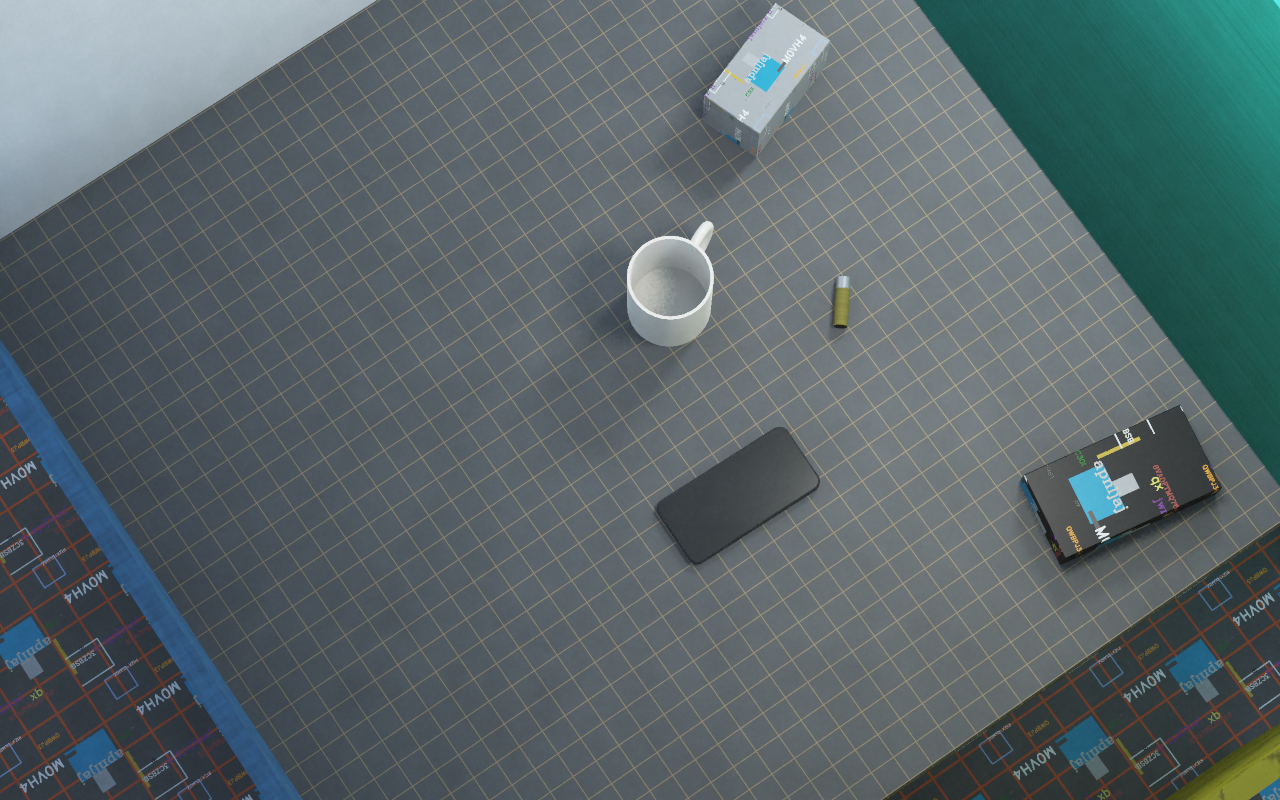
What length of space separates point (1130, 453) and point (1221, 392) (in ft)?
2.76

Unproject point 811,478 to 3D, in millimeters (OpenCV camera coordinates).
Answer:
(165, 76, 2850)

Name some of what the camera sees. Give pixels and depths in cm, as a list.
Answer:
- battery (842,302): 288.5 cm

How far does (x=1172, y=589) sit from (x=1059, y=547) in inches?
4.80

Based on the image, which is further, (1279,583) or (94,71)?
(1279,583)

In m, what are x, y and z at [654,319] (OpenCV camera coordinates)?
(0.014, -0.076, 2.801)

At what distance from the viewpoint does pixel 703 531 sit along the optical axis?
2.84 m

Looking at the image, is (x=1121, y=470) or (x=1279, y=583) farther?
(x=1279, y=583)

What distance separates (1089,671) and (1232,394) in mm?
393

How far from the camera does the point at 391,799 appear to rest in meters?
2.79

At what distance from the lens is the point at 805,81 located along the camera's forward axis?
114.41 inches

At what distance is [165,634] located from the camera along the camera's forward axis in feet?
8.54

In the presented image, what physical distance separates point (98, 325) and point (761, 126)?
2.217 feet

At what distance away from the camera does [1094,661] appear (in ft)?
12.13

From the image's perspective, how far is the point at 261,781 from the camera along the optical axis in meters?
2.57

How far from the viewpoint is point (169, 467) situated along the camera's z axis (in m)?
2.86

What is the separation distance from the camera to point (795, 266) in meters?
2.91

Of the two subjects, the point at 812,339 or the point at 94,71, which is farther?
the point at 812,339
